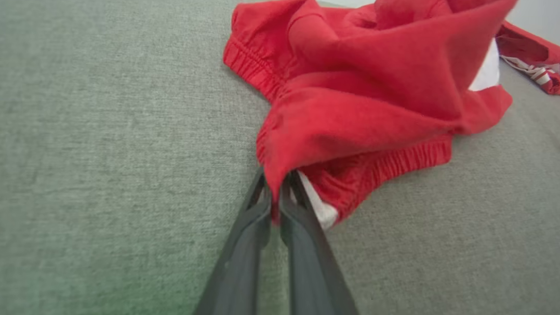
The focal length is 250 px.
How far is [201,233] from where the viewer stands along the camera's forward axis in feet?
0.324

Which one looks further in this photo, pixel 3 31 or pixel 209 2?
pixel 209 2

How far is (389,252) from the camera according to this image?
0.117m

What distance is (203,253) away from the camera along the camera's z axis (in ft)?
0.310

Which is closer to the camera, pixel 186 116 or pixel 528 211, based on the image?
pixel 186 116

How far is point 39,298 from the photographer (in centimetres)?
7.4

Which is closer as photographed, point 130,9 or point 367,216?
point 367,216

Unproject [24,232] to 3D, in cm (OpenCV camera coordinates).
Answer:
(-9.2, 2.7, 8.2)

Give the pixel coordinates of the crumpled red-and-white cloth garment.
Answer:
(381, 87)

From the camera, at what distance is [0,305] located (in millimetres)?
70

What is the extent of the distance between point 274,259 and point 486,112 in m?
0.203

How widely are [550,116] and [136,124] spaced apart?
15.75 inches

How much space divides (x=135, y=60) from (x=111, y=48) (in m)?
0.018

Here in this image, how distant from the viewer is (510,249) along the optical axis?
0.137 metres

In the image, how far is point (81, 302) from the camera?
7.6 centimetres

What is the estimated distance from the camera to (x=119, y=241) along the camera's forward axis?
8.9 cm

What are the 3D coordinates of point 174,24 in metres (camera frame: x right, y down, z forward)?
(-0.078, -0.099, 0.183)

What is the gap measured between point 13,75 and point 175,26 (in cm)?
10.2
